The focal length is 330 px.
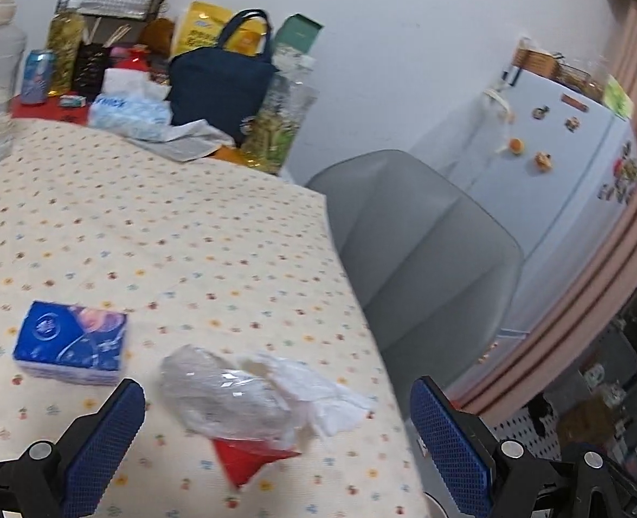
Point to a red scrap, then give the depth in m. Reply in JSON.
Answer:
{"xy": [246, 461], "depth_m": 0.179}

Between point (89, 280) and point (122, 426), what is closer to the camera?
point (122, 426)

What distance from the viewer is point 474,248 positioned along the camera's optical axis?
1.924 feet

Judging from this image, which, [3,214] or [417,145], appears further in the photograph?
[417,145]

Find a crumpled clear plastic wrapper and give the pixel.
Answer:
(216, 396)

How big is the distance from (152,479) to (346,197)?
0.62 meters

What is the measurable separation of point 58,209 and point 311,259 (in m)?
0.30

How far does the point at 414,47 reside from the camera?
921 millimetres

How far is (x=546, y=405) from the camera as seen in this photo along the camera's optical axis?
2106mm

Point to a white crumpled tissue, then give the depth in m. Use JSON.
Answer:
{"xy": [319, 391], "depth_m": 0.214}

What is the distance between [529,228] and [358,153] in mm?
635

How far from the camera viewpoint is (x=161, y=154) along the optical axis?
17.97 inches

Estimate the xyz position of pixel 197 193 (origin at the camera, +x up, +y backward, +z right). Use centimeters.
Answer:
(9.0, -41.6, -15.9)

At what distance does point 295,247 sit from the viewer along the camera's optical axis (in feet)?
1.41

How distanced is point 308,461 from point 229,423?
0.08 metres

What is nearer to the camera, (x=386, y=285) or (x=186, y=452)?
(x=186, y=452)

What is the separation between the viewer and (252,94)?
58.2 centimetres

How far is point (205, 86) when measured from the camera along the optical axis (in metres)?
0.55

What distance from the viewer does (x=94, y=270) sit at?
23.3cm

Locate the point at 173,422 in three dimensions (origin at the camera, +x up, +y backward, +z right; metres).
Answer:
(-0.102, -0.176, -0.089)
